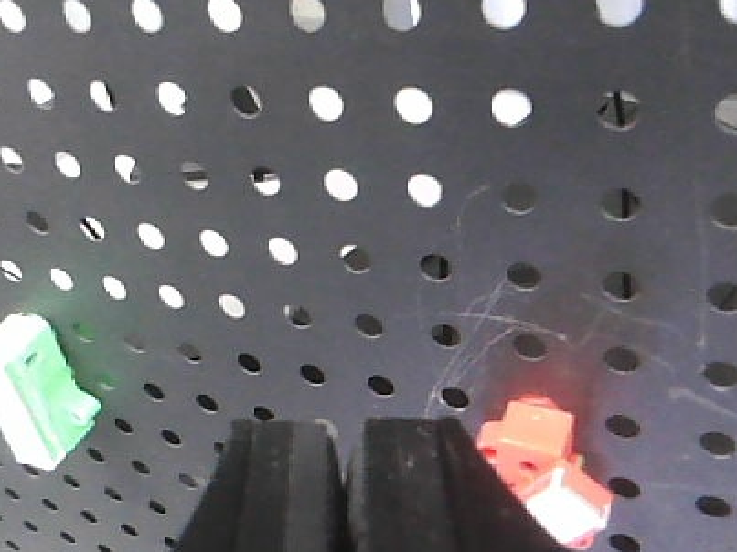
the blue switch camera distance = not in view
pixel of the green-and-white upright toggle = (30, 390)
